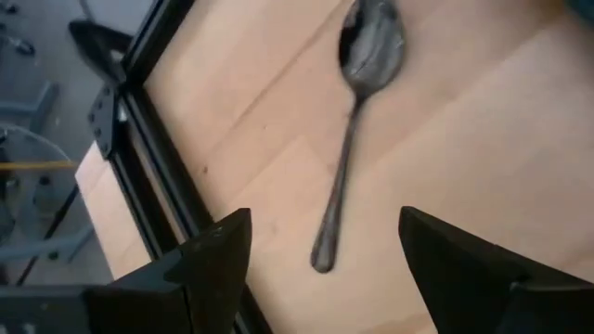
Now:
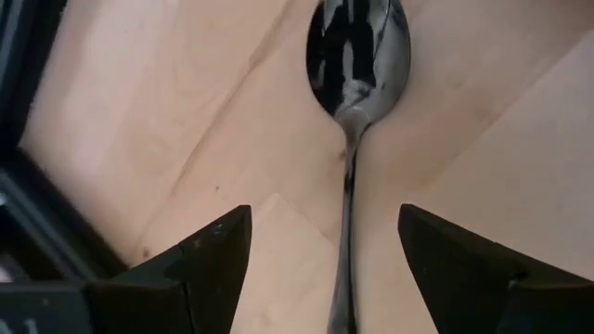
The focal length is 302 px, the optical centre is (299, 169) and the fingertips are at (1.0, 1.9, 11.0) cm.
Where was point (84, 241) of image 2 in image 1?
[168, 154]
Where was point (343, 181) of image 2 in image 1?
[345, 133]
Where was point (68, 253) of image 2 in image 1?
[157, 158]
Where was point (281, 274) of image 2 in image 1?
[292, 195]
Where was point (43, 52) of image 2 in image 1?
[181, 15]
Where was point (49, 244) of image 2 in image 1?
[147, 151]
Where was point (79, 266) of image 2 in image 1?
[161, 169]
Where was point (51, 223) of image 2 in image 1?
[152, 137]
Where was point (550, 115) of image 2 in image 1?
[493, 101]
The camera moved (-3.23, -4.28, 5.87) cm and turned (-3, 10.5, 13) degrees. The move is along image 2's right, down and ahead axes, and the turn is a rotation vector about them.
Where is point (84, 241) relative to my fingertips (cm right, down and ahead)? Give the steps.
Match in image 1: (168, 154)
Lens distortion: small
Corrected for the turn = (168, 154) rotated by (3, -10.5, -13) degrees = (94, 176)
Parallax in y = 176 - 241 = -65 px
Pixels from centre = 176 - 169 = 7 px
Depth = (focal length · move down - pixels from centre · move ahead) / parallax = (302 · (-4.28) - 7 · 5.87) / (-65) = (-1292.56 - 41.09) / (-65) = -1333.65 / (-65) = 20.5 cm
Right of the camera ≈ -14.8 cm
Down from the camera ≈ 5.0 cm
Offset = (right, down, depth) - fingertips = (-14.8, 5.0, 20.5) - (1.0, 1.9, 11.0) = (-15.8, 3.1, 9.5) cm
Is that point where the fingertips would close? no
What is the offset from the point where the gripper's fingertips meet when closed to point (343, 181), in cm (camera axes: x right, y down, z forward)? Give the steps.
Match in image 1: (345, 133)
Lens distortion: small
Corrected for the turn = (345, 133) rotated by (3, -10.5, -13) degrees = (279, 114)
Parallax in y = 114 - 181 = -67 px
Pixels from centre = 114 - 169 = -55 px
Depth = (focal length · move down - pixels from centre · move ahead) / parallax = (302 · (-4.28) - (-55) · 5.87) / (-67) = (-1292.56 - (-322.85)) / (-67) = -969.71 / (-67) = 14.5 cm
Right of the camera = (x - centre x) · depth / focal length = (343 - 299) · 14.5 / 302 = 2.1 cm
Down from the camera = (y - centre y) · depth / focal length = (181 - 169) · 14.5 / 302 = 0.6 cm
Offset = (right, down, depth) - fingertips = (2.1, 0.6, 14.5) - (1.0, 1.9, 11.0) = (1.1, -1.3, 3.5) cm
Is that point where the fingertips would close? no
